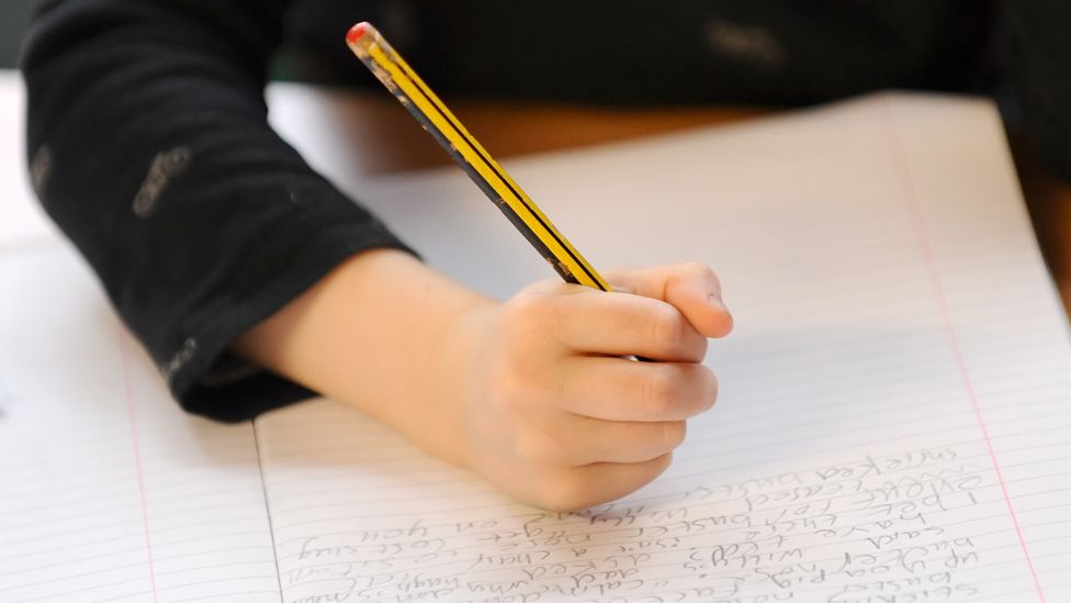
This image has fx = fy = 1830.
[request] 11 in: is the pencil seen at column 471, row 155 farther than that from the camera?
[reply] yes
[request] Need depth of the spot at pixel column 730, row 450 from the camera.
[reply] roughly 20.1 in
[request] Depth of the spot at pixel column 418, row 464 from the viewer?
[reply] roughly 20.7 in
